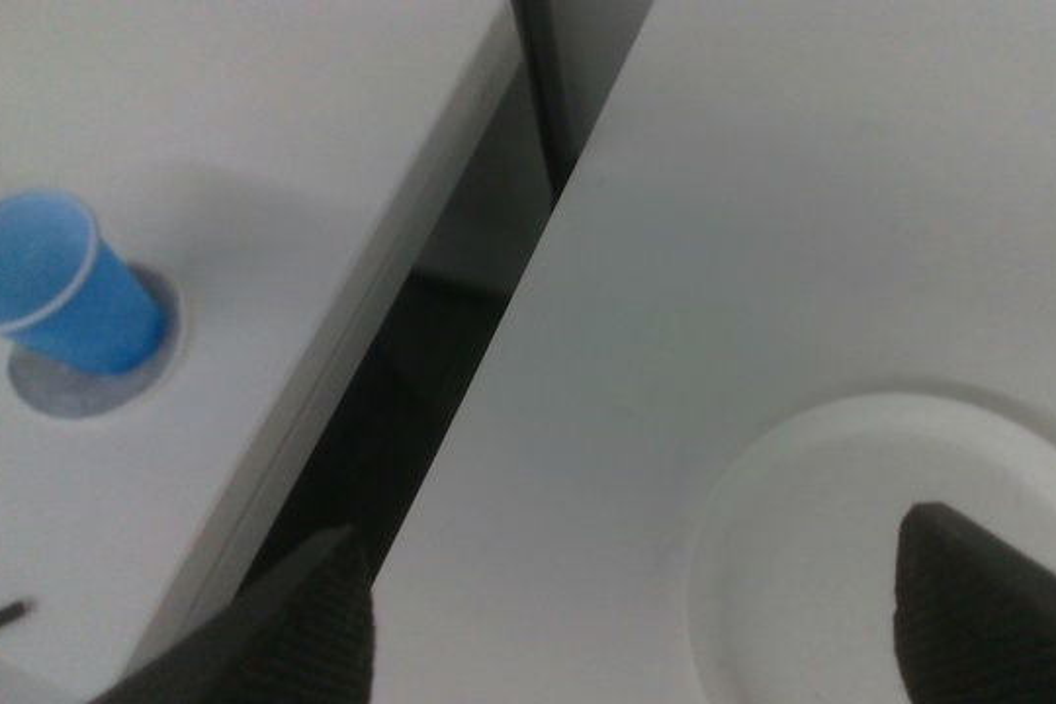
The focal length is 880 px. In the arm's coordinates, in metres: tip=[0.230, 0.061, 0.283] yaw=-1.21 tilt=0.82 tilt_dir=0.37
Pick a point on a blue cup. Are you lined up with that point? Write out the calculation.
Blue cup: pixel (75, 294)
Where the gripper would land if it went straight down: below the picture
Offset right in the picture ≈ -0.237 m
Offset up in the picture ≈ 0.171 m
Picture right, in the arm's axes = (cos(yaw), sin(yaw)) = (cos(-1.21), sin(-1.21)) = (0.353, -0.936)
Picture up, in the arm's axes = (-sin(yaw), cos(yaw)) = (0.936, 0.353)
Move = offset right · picture right + offset up · picture up = -0.237 · (0.353, -0.936) + 0.171 · (0.936, 0.353) = (0.076, 0.282) m
Goal = tip + move = (0.230, 0.061) + (0.076, 0.282) = (0.306, 0.343) m
Length of the move = √(0.076² + 0.282²) = 0.292 m
Lined up (within 0.02 m)? 0.292 ≥ 0.02, so no
